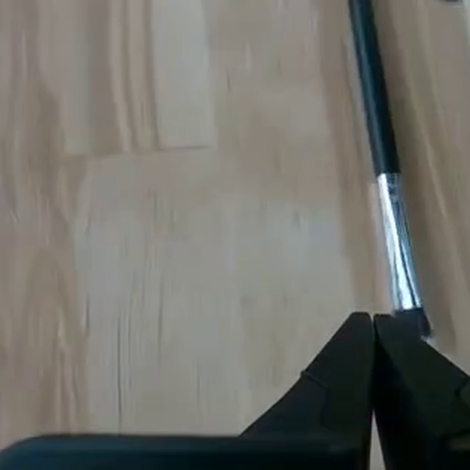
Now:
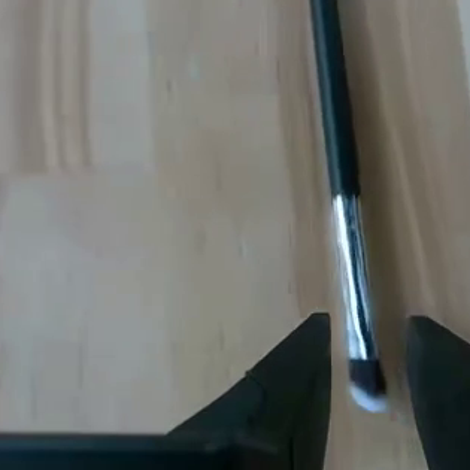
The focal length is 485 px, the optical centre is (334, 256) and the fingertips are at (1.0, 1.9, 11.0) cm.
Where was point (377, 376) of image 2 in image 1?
[424, 322]
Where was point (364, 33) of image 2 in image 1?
[393, 32]
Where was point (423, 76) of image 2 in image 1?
[442, 71]
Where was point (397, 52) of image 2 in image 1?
[421, 50]
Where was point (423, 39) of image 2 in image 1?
[440, 39]
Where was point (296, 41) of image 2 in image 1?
[336, 37]
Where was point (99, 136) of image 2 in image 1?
[167, 121]
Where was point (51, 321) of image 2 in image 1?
[131, 287]
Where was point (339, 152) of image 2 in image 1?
[381, 137]
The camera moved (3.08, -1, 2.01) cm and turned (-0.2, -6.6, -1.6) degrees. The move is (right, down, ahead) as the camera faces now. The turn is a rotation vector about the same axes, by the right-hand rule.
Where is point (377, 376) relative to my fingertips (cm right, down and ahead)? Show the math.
Match in image 1: (424, 322)
Lens distortion: small
Without the rotation = (424, 322) rotated by (0.2, 6.6, 1.6) degrees = (481, 325)
Disparity in x = 481 - 377 = 104 px
Pixels from centre = 481 - 334 = 147 px
Depth = (focal length * move right - pixels from centre * move ahead) / disparity = (485 * 3.08 - 147 * 2.01) / 104 = (1493.8 - 295.47) / 104 = 1198.33 / 104 = 11.5 cm
Right of the camera = (x - centre x) * depth / focal length = (377 - 334) * 11.5 / 485 = 1.0 cm
Down from the camera = (y - centre y) * depth / focal length = (376 - 256) * 11.5 / 485 = 2.8 cm
From the fingertips = (right, down, depth) - fingertips = (1.0, 2.8, 11.5) - (1.0, 1.9, 11.0) = (0.0, 0.9, 0.5) cm
Between the fingers? maybe
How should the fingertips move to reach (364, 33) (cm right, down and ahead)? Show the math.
Match in image 1: (393, 32)
Lens distortion: small
Without the rotation = (393, 32) rotated by (0.2, 6.6, 1.6) degrees = (457, 28)
Disparity in x = 457 - 364 = 93 px
Pixels from centre = 457 - 334 = 123 px
Depth = (focal length * move right - pixels from centre * move ahead) / disparity = (485 * 3.08 - 123 * 2.01) / 93 = (1493.8 - 247.23) / 93 = 1246.57 / 93 = 13.4 cm
Right of the camera = (x - centre x) * depth / focal length = (364 - 334) * 13.4 / 485 = 0.8 cm
Down from the camera = (y - centre y) * depth / focal length = (33 - 256) * 13.4 / 485 = -6.2 cm
From the fingertips = (right, down, depth) - fingertips = (0.8, -6.2, 13.4) - (1.0, 1.9, 11.0) = (-0.2, -8.1, 2.4) cm
Between the fingers? no
